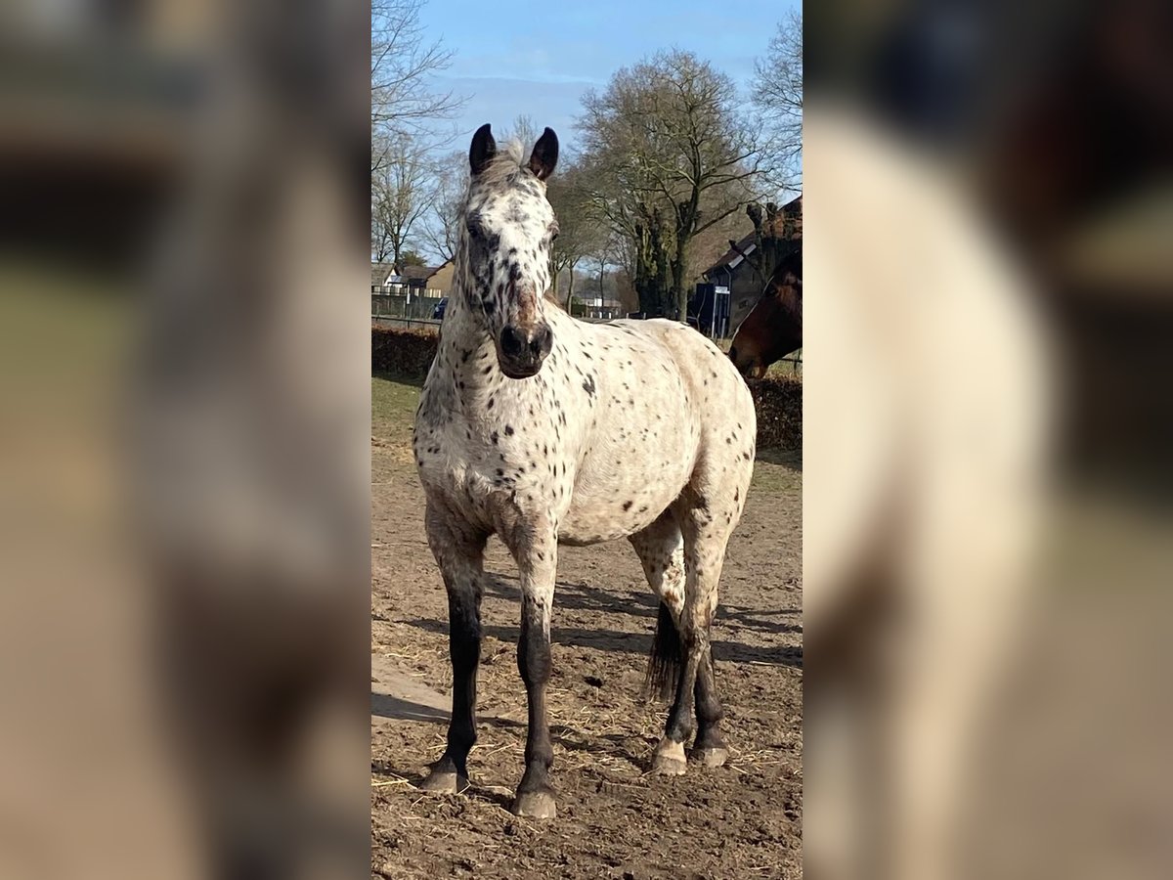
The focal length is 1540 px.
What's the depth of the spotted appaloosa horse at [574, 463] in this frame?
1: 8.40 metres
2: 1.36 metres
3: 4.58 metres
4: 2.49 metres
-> 3
